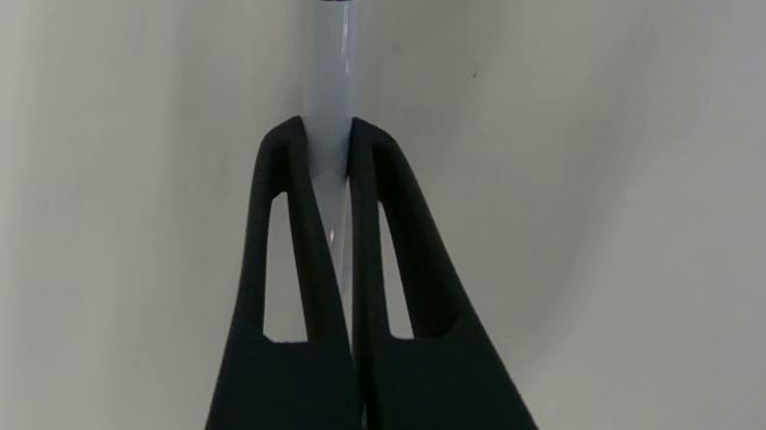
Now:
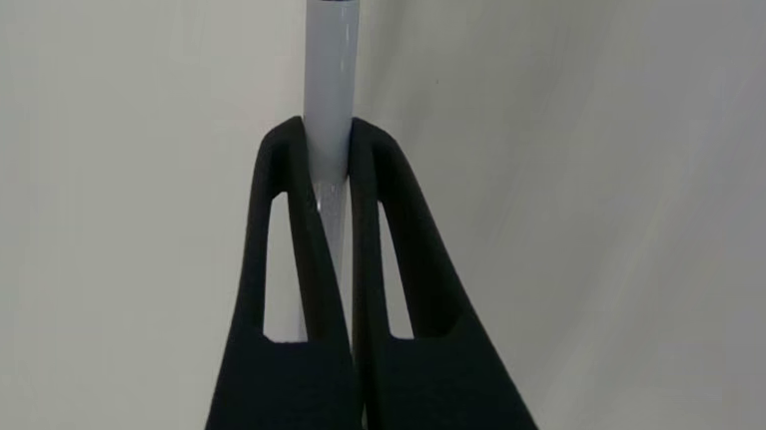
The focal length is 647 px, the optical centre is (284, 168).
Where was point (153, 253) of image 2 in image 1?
[52, 322]
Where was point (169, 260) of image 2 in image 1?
[78, 330]
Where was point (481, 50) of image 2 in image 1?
[572, 14]
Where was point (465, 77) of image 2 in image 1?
[542, 57]
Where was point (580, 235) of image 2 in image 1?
[680, 275]
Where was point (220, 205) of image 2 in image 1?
[151, 253]
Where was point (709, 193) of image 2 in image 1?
out of view
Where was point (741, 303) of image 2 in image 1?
out of view
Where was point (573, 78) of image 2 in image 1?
[707, 56]
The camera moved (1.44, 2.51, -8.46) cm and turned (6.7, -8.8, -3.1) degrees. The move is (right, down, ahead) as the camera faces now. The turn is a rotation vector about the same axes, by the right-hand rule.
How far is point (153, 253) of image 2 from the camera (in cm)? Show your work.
Same point in image 1: (52, 322)
Lens distortion: small
With the camera's turn undone = (52, 322) rotated by (-6.7, 8.8, 3.1) degrees = (144, 386)
Parallax in y = 386 - 253 = 133 px
Pixels from centre = 386 - 168 = 218 px
Depth = (focal length * move down - pixels from centre * move ahead) / parallax = (647 * 2.51 - 218 * (-8.46)) / 133 = (1623.97 - (-1844.28)) / 133 = 3468.25 / 133 = 26.1 cm
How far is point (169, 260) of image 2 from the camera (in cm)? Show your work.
Same point in image 1: (78, 330)
Lens distortion: small
With the camera's turn undone = (78, 330) rotated by (-6.7, 8.8, 3.1) degrees = (168, 397)
Parallax in y = 397 - 260 = 137 px
Pixels from centre = 397 - 168 = 229 px
Depth = (focal length * move down - pixels from centre * move ahead) / parallax = (647 * 2.51 - 229 * (-8.46)) / 137 = (1623.97 - (-1937.34)) / 137 = 3561.31 / 137 = 26.0 cm
